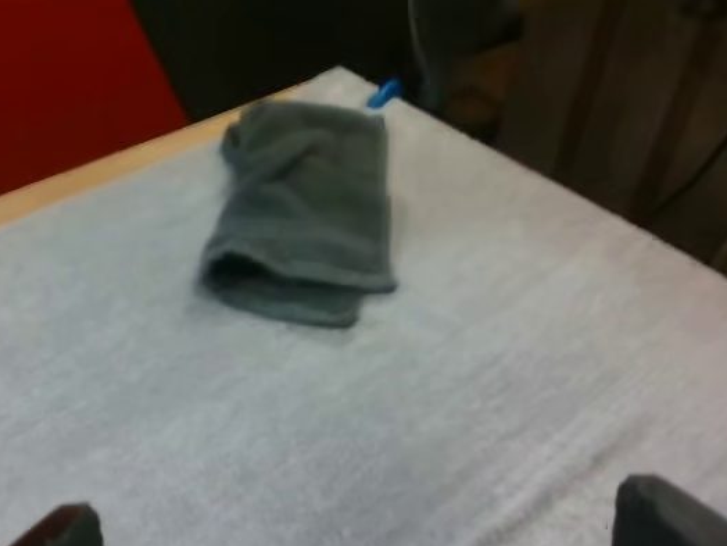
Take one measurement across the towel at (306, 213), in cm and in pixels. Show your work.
Actual size ≈ 13.2 cm
Edges: (227, 202), (389, 225)
Size in the image = √((389 − 227)² + (225 − 202)²) = 164 px
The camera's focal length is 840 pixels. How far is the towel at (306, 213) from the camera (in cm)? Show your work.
Distance from the camera = focal length × actual size ÷ size in the image = 840 × 13.2 ÷ 164 = 67.6 cm
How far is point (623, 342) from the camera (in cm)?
60.7
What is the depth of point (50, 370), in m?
0.550
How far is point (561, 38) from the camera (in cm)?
133.9
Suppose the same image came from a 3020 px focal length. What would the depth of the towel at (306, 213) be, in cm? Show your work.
Distance from the camera = focal length × actual size ÷ size in the image = 3020 × 13.2 ÷ 164 = 243.1 cm
